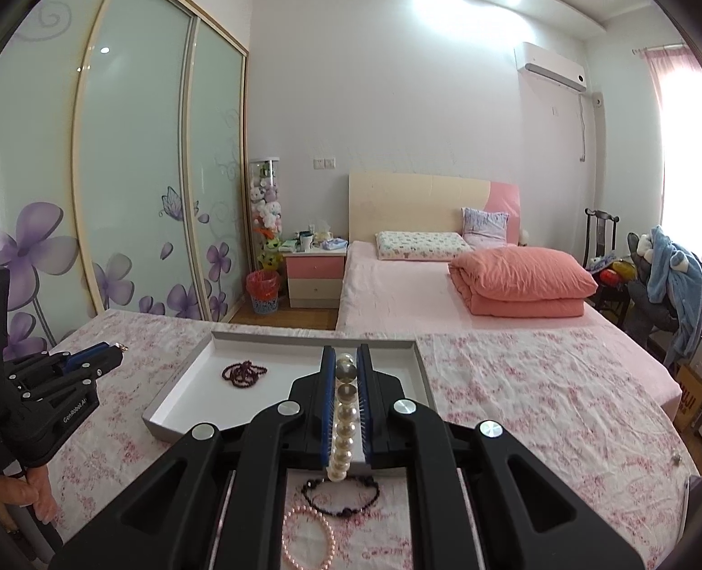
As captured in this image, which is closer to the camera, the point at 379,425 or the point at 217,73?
the point at 379,425

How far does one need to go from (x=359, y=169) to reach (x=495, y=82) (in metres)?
1.552

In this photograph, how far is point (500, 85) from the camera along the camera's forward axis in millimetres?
1754

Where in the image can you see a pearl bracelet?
(344, 423)

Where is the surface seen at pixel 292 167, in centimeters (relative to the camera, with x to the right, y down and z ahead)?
(-48.2, -97.4, 214.2)

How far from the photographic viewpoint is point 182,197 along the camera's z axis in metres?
1.366

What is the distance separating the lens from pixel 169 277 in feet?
4.261

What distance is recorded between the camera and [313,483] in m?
0.214

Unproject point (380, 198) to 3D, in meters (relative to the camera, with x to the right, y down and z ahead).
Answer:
(0.235, -0.687, 2.139)

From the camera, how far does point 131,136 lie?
85.1 cm

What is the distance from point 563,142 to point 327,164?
7.672ft

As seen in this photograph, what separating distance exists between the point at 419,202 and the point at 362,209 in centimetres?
46.4

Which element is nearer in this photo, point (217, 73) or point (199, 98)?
point (199, 98)

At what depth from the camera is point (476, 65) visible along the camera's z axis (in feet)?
5.606

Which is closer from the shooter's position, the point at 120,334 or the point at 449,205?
the point at 120,334

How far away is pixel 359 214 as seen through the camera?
2.181 m

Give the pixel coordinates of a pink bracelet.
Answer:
[309, 539]

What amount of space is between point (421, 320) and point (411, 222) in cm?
124.1

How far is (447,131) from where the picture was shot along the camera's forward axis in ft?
6.464
